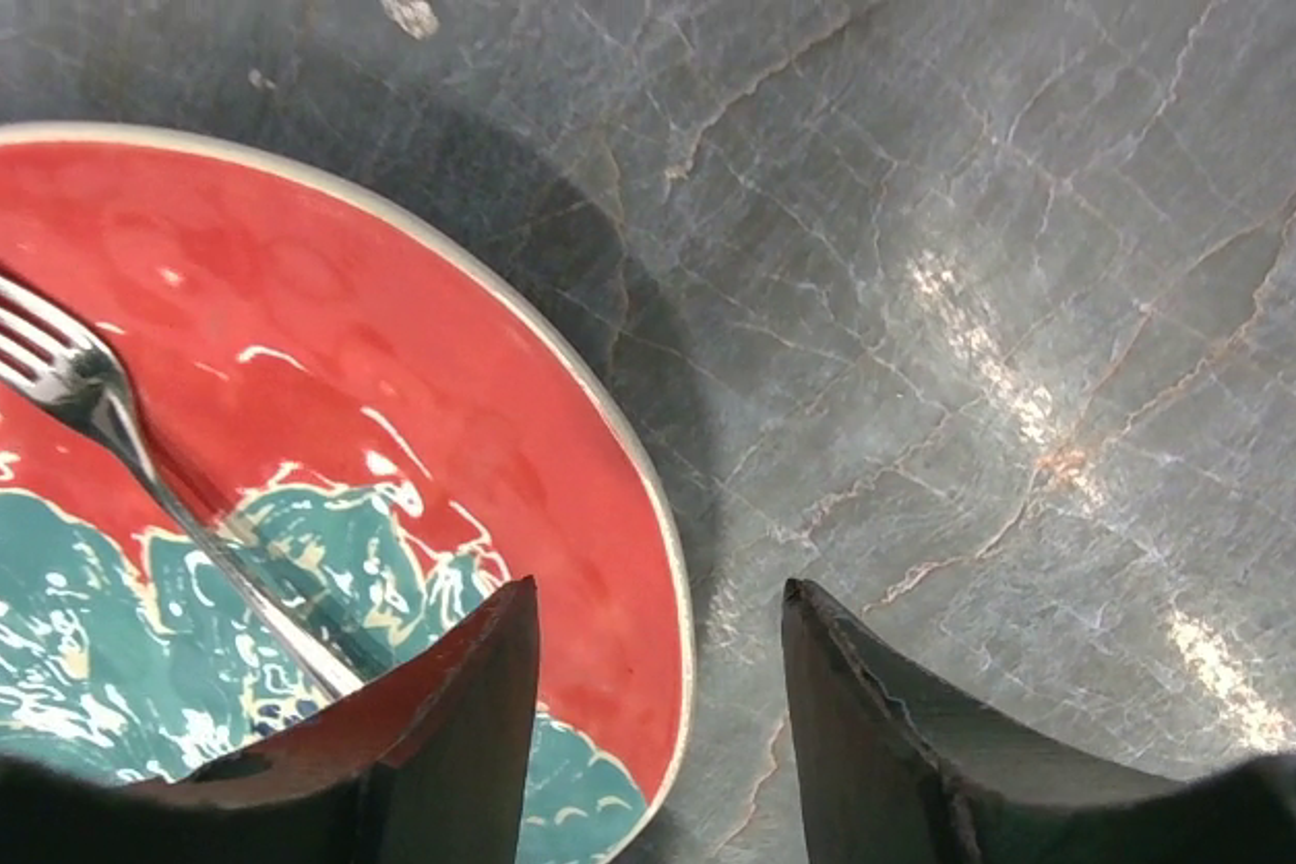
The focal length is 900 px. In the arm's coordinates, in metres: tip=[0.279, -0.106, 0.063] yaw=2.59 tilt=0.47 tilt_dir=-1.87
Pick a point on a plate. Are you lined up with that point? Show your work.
Plate: pixel (379, 408)
Spot straight below the gripper: (681, 516)
Gap right in the picture: about -0.063 m
Gap up in the picture: about 0.018 m
Picture right, in the arm's axes = (cos(yaw), sin(yaw)) = (cos(2.59), sin(2.59)) = (-0.852, 0.524)
Picture up, in the arm's axes = (-sin(yaw), cos(yaw)) = (-0.524, -0.852)
Move = gap right * picture right + gap up * picture up = -0.063 * (-0.852, 0.524) + 0.018 * (-0.524, -0.852) = (0.044, -0.048) m
New position = tip + move = (0.279, -0.106) + (0.044, -0.048) = (0.323, -0.154) m
Length of the move = sqrt(0.044^2 + (-0.048)^2) = 0.065 m
Lined up (within 0.02 m)? 0.065 >= 0.02, so no
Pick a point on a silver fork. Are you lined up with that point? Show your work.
Silver fork: pixel (19, 335)
Spot straight below the gripper: (681, 516)
Gap right in the picture: about -0.137 m
Gap up in the picture: about 0.032 m
Picture right, in the arm's axes = (cos(yaw), sin(yaw)) = (cos(2.59), sin(2.59)) = (-0.852, 0.524)
Picture up, in the arm's axes = (-sin(yaw), cos(yaw)) = (-0.524, -0.852)
Move = gap right * picture right + gap up * picture up = -0.137 * (-0.852, 0.524) + 0.032 * (-0.524, -0.852) = (0.100, -0.099) m
New position = tip + move = (0.279, -0.106) + (0.100, -0.099) = (0.379, -0.205) m
Length of the move = sqrt(0.100^2 + (-0.099)^2) = 0.141 m
Lined up (within 0.02 m)? 0.141 >= 0.02, so no
